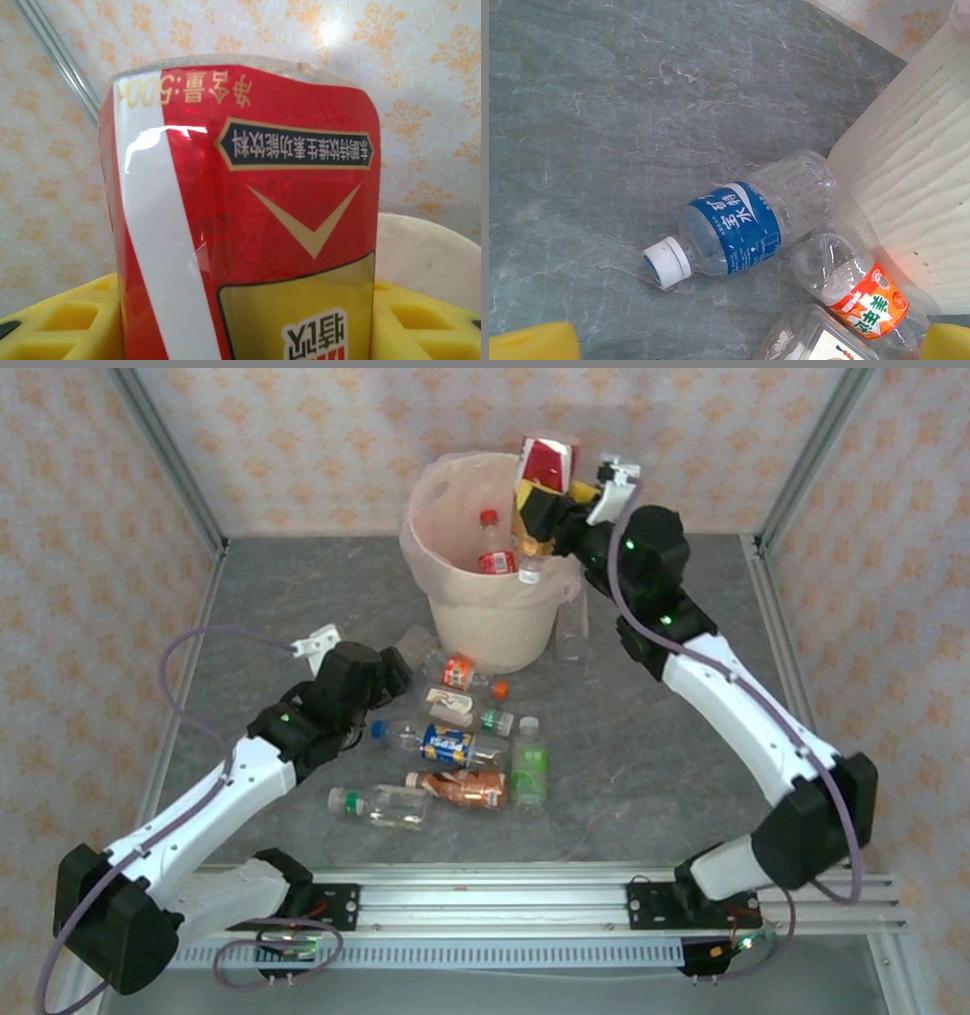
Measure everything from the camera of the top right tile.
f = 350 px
Operator: Within 0.8 inches, is the end effector aimed at the blue-labelled bottle seen at (736,227)?
Options: Yes | No
Robot: No
Operator: If we only count the gripper's forward direction, how far is the blue-labelled bottle seen at (736,227) from the fingertips?
Options: 5 inches | 11 inches
Robot: 5 inches
